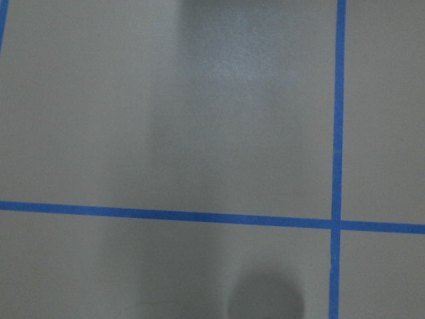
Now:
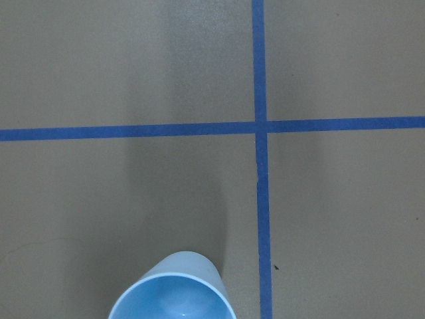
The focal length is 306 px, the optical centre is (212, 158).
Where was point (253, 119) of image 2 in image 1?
[329, 218]
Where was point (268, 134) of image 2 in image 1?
[342, 232]
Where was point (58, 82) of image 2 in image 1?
[177, 175]
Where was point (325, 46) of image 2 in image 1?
[390, 164]
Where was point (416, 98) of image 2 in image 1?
out of view
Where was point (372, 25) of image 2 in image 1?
out of view
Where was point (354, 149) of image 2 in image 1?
[412, 250]
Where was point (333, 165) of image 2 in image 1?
[394, 261]
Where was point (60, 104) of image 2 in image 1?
[177, 193]
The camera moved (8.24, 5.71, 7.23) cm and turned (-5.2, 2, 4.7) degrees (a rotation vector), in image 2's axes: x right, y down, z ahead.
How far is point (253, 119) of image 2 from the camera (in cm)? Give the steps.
Match in image 1: (329, 218)
Lens distortion: small
Corrected for the turn = (329, 218) rotated by (5.2, -2, -4.7) degrees = (319, 180)
Disparity in x = 319 - 253 = 66 px
Pixels from centre = 319 - 212 = 107 px
Depth = (focal length * move right - pixels from centre * move ahead) / disparity = (306 * 8.24 - 107 * 7.23) / 66 = (2521.44 - 773.61) / 66 = 1747.83 / 66 = 26.5 cm
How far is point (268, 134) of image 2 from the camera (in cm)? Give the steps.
Match in image 1: (342, 232)
Lens distortion: small
Corrected for the turn = (342, 232) rotated by (5.2, -2, -4.7) degrees = (332, 192)
Disparity in x = 332 - 268 = 64 px
Pixels from centre = 332 - 212 = 120 px
Depth = (focal length * move right - pixels from centre * move ahead) / disparity = (306 * 8.24 - 120 * 7.23) / 64 = (2521.44 - 867.6) / 64 = 1653.84 / 64 = 25.8 cm
